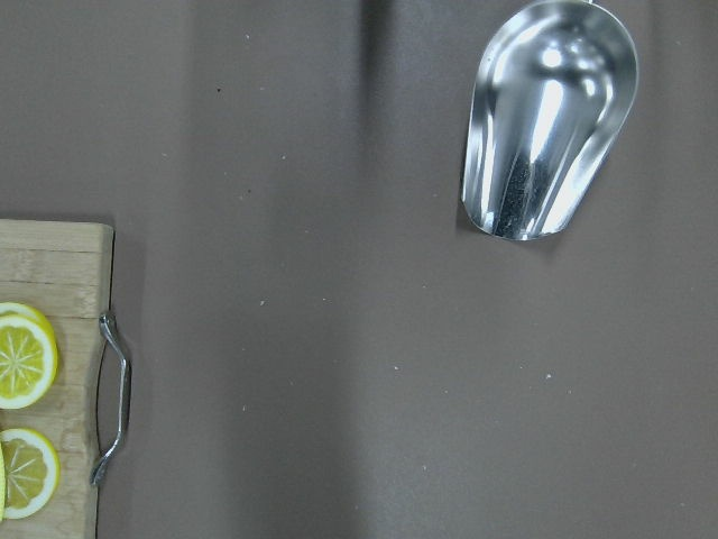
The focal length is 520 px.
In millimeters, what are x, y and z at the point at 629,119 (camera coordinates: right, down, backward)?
(186, -102, -357)

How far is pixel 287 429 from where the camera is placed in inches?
14.14

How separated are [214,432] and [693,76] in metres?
0.413

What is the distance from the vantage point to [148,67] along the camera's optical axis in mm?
375

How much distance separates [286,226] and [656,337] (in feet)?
0.865

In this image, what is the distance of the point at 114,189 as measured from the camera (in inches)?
14.66

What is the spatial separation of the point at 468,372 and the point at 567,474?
94 millimetres

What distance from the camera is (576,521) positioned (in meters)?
0.347

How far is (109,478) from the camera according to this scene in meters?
0.363

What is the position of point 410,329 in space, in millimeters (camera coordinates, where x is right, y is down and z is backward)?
(34, 43, -358)

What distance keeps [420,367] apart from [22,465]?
274 millimetres

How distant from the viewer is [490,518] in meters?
0.350

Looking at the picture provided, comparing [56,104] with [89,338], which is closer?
[89,338]

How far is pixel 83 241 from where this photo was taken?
0.354 metres

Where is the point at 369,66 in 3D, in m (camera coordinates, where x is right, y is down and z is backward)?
(0.007, -0.142, -0.368)

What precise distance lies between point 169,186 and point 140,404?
0.155m

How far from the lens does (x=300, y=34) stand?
37.1cm

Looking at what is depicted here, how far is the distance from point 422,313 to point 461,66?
0.175 metres

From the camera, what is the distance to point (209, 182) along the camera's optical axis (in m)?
0.369
